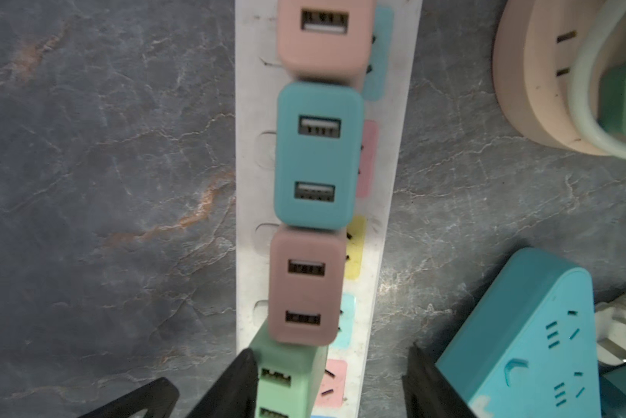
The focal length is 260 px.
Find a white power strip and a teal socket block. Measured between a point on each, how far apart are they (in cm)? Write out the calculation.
White power strip: at (259, 219), depth ≈ 14.5 cm
Teal socket block: at (321, 111), depth ≈ 8.3 cm
Difference across the image ≈ 4.8 cm
Depth difference = 14.5 - 8.3 = 6.2 cm
Straight-line distance = √(difference across the image² + depth difference²) = √(4.8² + 6.2²) = 7.8 cm
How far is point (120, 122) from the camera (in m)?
0.146
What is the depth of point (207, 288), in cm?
17.3
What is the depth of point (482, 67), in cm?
14.1
